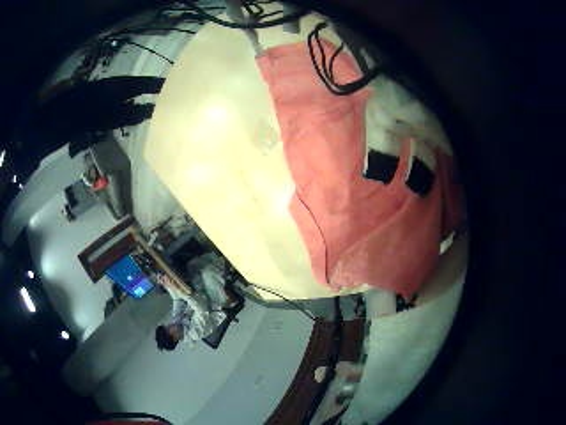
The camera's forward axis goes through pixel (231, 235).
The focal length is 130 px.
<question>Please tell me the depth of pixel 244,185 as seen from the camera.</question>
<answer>Approximately 27.6 centimetres.</answer>
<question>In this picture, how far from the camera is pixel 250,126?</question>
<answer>Approximately 19.4 centimetres.</answer>
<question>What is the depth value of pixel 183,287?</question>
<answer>Approximately 101.0 centimetres.</answer>
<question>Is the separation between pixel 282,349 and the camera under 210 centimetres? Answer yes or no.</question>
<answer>Yes.</answer>
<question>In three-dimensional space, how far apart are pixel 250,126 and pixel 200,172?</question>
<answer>Approximately 17.1 centimetres.</answer>
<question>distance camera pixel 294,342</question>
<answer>Approximately 116.6 centimetres.</answer>
